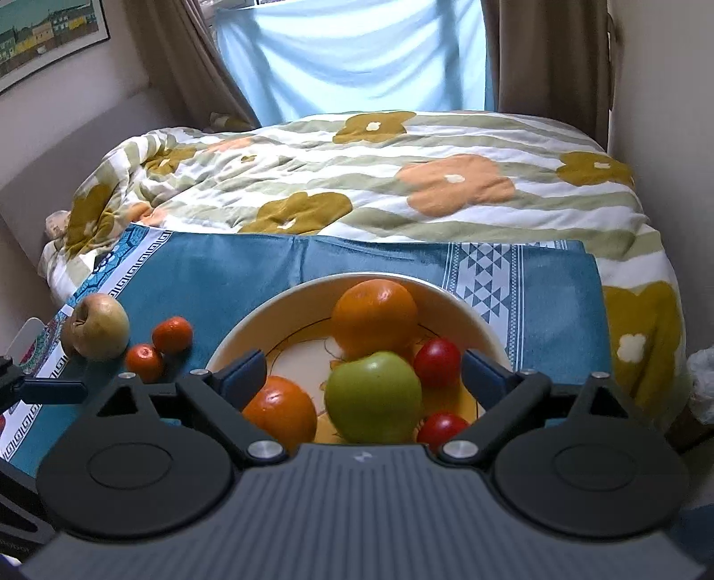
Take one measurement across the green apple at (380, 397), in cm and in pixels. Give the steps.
Actual span ≈ 5.4 cm
Endpoints: (323, 397), (422, 397)
Span in pixels = 422 - 323 = 99 px
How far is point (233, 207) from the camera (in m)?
0.890
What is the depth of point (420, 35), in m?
1.151
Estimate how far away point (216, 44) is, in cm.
134.2
